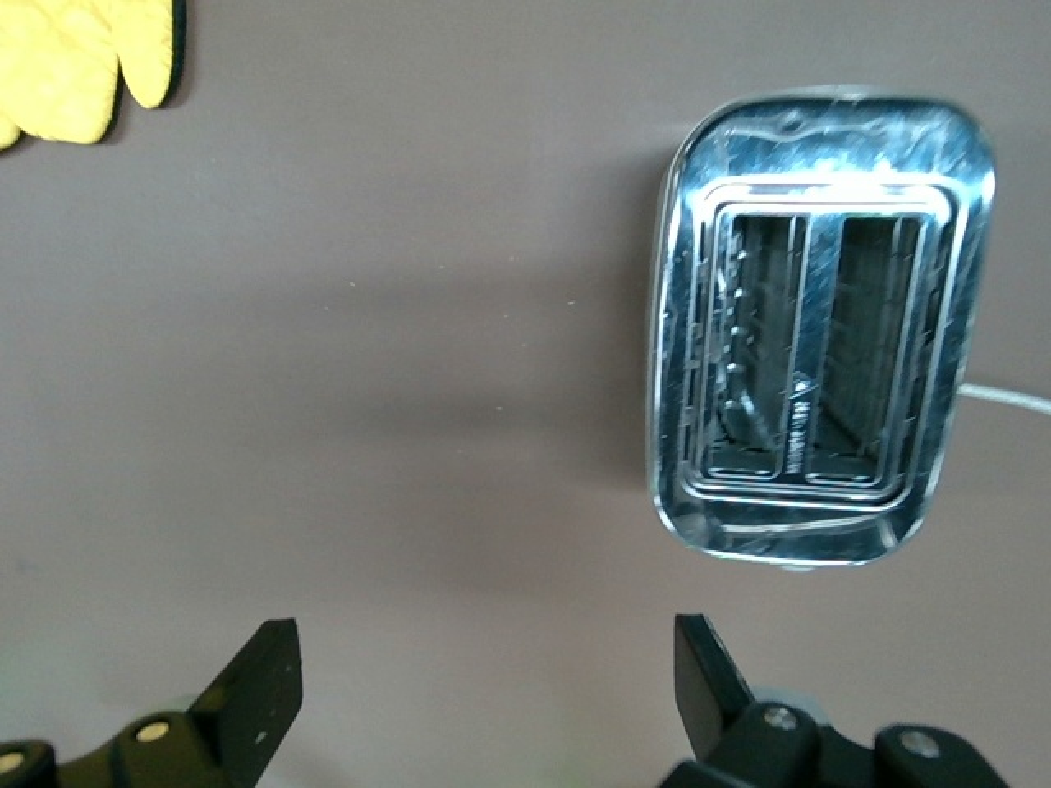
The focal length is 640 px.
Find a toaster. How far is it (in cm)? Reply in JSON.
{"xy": [821, 329], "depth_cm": 31.9}
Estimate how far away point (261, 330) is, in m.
0.563
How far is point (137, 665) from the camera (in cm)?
69.4
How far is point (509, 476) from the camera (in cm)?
56.3
